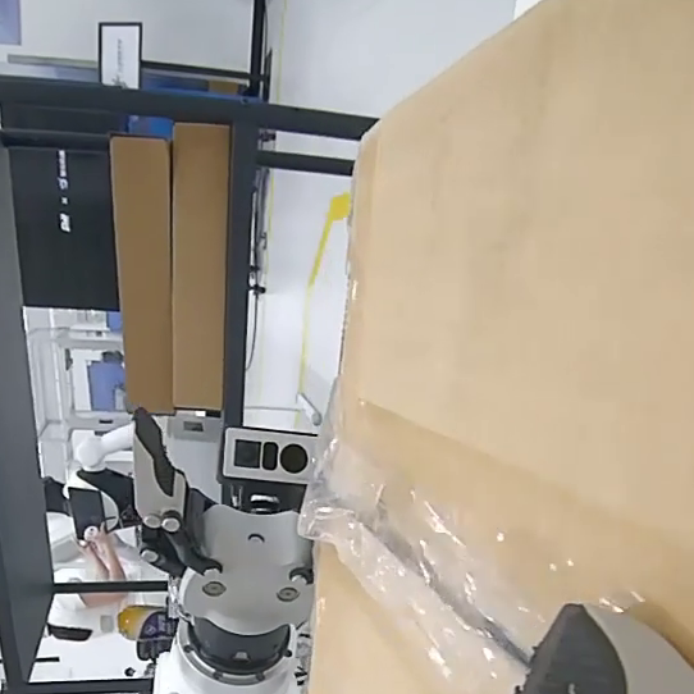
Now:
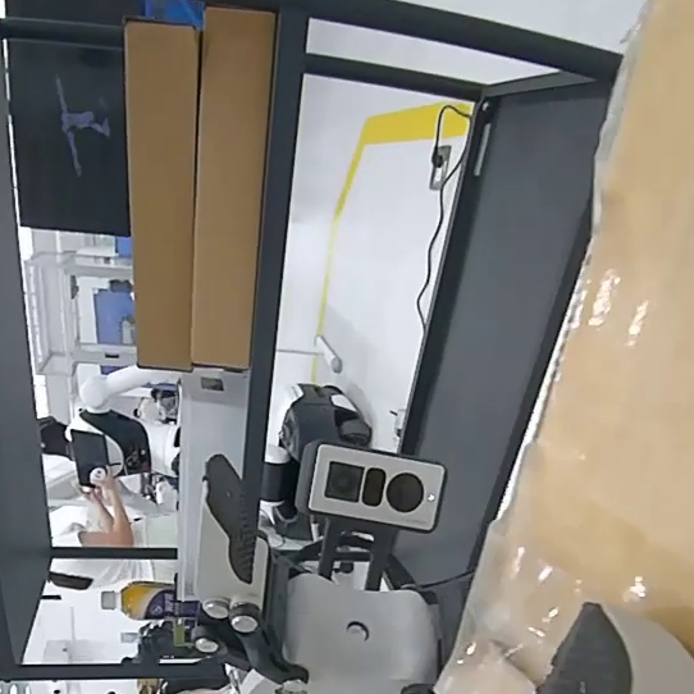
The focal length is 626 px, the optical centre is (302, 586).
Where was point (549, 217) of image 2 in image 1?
hidden
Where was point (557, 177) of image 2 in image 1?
hidden
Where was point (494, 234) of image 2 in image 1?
hidden
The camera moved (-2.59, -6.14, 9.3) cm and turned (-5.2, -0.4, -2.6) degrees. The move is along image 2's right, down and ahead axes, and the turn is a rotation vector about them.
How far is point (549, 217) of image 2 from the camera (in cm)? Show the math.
Match in image 1: hidden, so can't triangulate
Depth ≈ 62.5 cm
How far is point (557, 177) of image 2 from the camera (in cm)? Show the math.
Match in image 1: hidden, so can't triangulate
Depth ≈ 60.9 cm
